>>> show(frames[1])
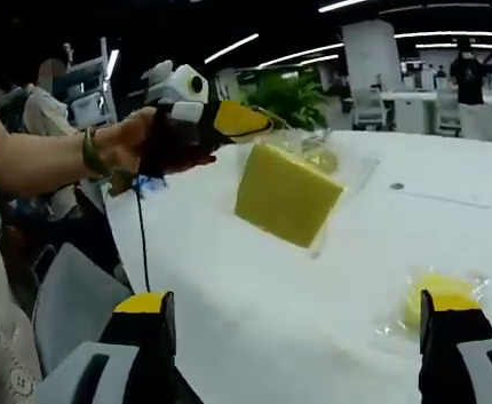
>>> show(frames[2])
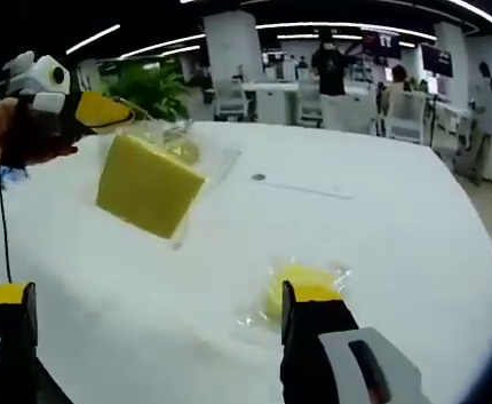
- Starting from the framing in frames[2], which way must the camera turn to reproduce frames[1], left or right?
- Left
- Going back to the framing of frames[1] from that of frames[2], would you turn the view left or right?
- Left
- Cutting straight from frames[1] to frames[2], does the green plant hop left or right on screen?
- Left
